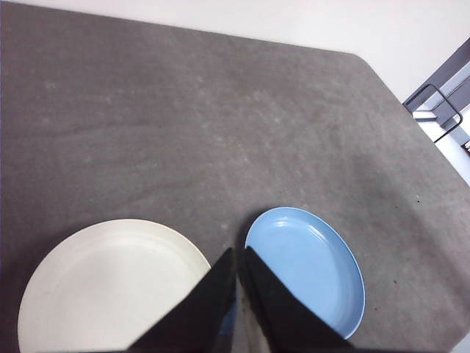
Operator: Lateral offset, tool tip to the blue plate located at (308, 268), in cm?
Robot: Right: 10.2 centimetres
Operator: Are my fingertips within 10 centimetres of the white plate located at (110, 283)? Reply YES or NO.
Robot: NO
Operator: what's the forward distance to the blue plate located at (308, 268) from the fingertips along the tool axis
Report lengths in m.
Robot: Approx. 0.319 metres
